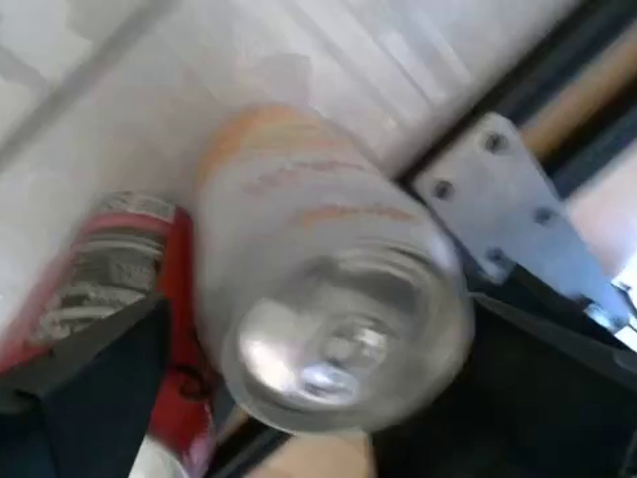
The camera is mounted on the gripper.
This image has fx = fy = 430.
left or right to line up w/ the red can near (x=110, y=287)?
left
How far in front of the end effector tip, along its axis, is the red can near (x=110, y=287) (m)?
0.017
